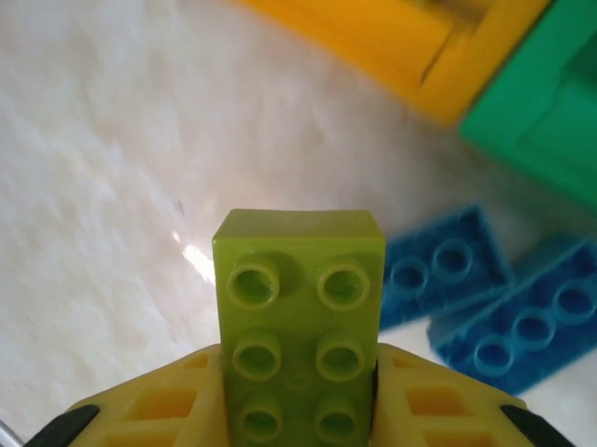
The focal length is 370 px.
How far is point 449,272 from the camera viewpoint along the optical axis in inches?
5.14

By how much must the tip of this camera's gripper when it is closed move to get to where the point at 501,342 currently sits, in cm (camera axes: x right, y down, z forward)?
(7.1, 0.5, 3.5)

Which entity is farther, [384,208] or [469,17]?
[384,208]

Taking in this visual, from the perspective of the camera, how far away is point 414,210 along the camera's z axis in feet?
0.50

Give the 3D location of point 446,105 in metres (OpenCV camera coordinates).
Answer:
(0.045, -0.038, 0.112)

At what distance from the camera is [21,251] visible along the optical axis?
200 millimetres

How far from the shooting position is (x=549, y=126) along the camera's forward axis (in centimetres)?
10.0

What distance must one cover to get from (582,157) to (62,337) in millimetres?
245

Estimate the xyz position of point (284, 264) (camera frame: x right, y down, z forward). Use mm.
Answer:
(-3, 7, 71)

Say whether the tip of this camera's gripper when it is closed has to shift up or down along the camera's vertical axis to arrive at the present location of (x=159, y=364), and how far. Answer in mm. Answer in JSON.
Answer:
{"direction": "down", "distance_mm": 35}

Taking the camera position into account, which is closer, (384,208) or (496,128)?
(496,128)

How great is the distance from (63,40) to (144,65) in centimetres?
4.8

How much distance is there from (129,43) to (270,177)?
9.5 cm

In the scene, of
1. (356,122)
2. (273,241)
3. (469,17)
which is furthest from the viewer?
(356,122)

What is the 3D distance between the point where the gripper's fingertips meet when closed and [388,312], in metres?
0.06

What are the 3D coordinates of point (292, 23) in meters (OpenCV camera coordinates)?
(-0.002, -0.069, 0.123)

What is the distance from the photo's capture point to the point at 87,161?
185mm

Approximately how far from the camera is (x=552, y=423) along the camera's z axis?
0.15 metres

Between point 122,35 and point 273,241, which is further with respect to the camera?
point 122,35

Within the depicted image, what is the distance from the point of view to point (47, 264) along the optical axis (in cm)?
19.7

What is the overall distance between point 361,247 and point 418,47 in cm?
7.3

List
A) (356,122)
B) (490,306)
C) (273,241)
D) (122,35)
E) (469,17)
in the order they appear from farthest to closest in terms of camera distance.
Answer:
(122,35) > (356,122) > (490,306) > (469,17) > (273,241)

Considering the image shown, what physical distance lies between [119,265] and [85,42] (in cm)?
11.2

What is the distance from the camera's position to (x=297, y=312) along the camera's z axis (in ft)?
0.24

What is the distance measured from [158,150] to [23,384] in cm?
16.0

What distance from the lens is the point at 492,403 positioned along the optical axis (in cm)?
6.3

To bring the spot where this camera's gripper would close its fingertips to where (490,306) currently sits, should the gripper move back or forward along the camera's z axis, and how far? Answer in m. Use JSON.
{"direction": "forward", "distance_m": 0.032}
